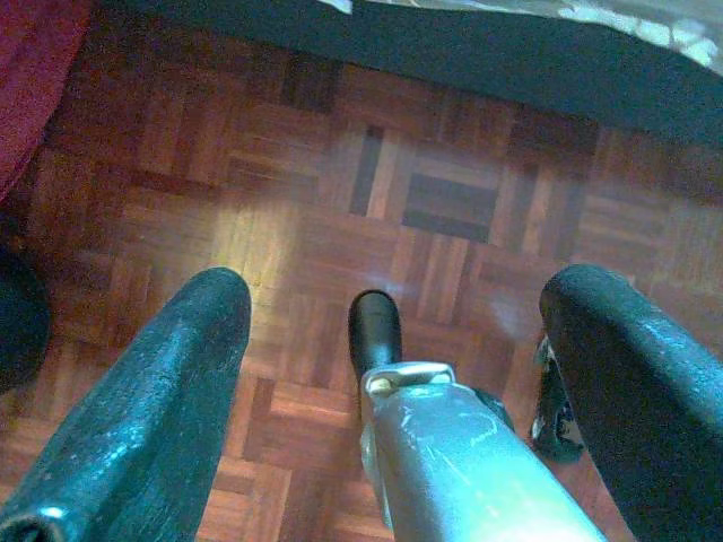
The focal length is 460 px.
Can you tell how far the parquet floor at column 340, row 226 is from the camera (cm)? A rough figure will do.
64 cm
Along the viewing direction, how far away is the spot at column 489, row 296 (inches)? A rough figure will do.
26 in
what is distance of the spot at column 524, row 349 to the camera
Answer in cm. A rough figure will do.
66 cm
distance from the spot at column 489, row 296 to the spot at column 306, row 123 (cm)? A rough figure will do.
35 cm
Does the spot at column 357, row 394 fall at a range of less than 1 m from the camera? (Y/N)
Y
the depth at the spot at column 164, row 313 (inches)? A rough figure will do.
3 in
